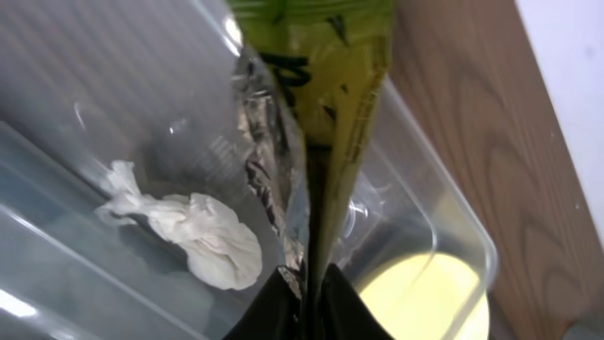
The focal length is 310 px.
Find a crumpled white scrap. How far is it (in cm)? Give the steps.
Pixel: (203, 240)
Edge pixels: (107, 178), (261, 271)
Size in the image = sqrt((261 - 107)^2 + (271 - 178)^2) = 180 px
Actual size: about 10.1 cm
Depth = focal length * actual size / size in the image = 310 * 10.1 / 180 = 17.4 cm
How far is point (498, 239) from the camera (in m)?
0.323
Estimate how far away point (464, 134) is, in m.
0.282
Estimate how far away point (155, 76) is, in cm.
17.5
